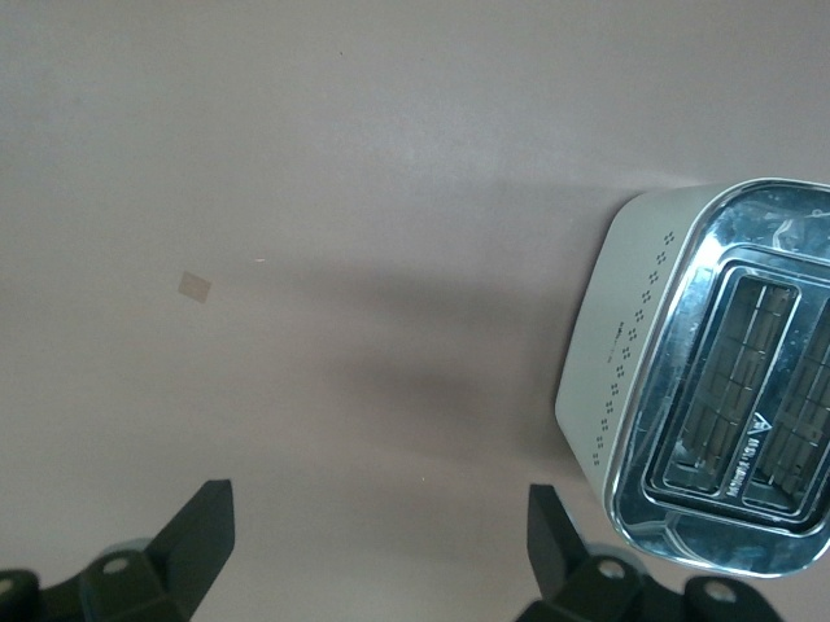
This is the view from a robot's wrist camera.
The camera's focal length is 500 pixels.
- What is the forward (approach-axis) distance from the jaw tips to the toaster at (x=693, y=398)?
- The toaster at (x=693, y=398) is 136 millimeters ahead.
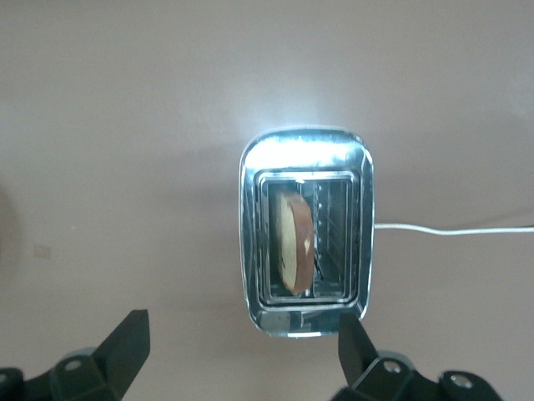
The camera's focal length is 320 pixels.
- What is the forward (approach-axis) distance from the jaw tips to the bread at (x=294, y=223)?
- The bread at (x=294, y=223) is 161 millimeters ahead.
